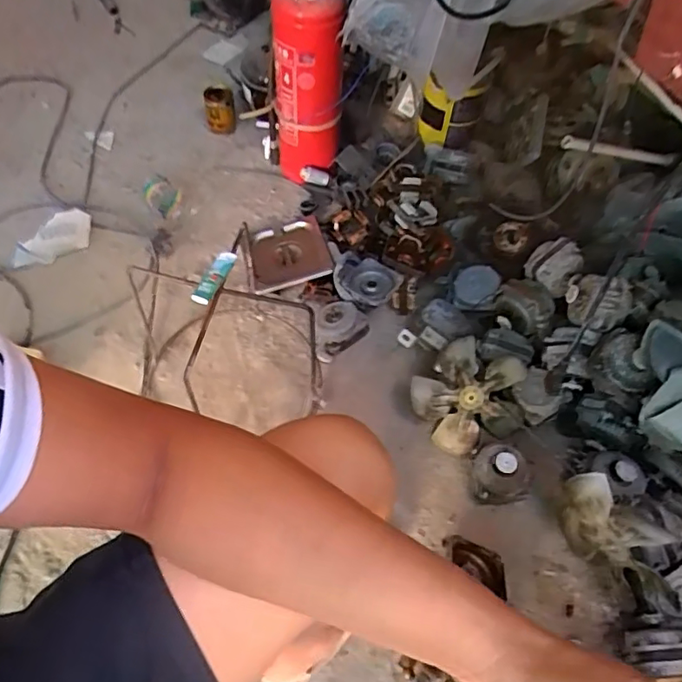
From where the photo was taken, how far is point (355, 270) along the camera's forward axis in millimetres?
1014

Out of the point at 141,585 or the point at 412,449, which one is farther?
the point at 412,449

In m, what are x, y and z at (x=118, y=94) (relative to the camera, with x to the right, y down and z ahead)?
(-0.489, -0.542, 1.249)

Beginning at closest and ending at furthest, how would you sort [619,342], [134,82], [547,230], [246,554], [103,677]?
[246,554]
[103,677]
[619,342]
[547,230]
[134,82]

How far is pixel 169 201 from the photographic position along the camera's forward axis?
3.649 ft

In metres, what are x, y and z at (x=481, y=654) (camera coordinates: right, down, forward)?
(0.066, 0.147, 0.267)

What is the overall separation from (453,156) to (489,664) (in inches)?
41.10

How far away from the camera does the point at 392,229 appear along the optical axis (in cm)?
102.9

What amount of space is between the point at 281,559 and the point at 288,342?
70.6 centimetres

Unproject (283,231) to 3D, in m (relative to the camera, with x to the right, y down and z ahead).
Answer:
(-0.113, -0.216, 1.118)

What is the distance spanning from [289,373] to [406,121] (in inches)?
27.67

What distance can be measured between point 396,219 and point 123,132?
0.655 metres

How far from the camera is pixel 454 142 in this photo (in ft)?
4.106

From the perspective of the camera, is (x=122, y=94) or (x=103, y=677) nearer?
(x=103, y=677)

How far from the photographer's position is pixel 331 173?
1153mm

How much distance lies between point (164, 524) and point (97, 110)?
3.934 feet

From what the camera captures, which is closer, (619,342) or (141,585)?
(141,585)

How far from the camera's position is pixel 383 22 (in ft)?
2.253

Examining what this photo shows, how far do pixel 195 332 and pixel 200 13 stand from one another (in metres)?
0.965

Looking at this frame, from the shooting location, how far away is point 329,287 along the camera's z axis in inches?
40.19

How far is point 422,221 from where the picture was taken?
1.025 meters

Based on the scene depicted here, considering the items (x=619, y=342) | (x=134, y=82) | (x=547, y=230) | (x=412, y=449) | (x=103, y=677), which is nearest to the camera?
(x=103, y=677)

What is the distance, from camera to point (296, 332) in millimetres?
1009
